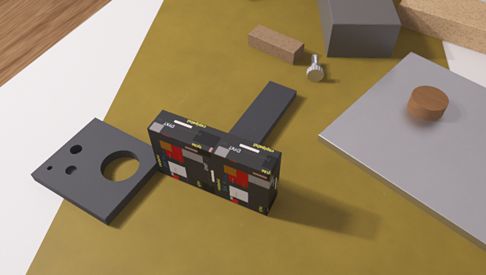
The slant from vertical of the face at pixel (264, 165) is 90 deg.
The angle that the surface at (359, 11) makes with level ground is 0 deg.
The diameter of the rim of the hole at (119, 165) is 3.6 cm.
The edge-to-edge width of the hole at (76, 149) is 1.2 cm.
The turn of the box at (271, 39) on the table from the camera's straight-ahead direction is 53 deg.
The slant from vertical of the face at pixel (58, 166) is 90 deg.
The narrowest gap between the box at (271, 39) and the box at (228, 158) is 17.7 cm.
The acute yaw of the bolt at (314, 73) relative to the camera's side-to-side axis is 84 deg.
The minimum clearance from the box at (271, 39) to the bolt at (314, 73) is 1.5 cm.
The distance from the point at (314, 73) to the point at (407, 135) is 12.2 cm.
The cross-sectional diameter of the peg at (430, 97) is 3.7 cm.
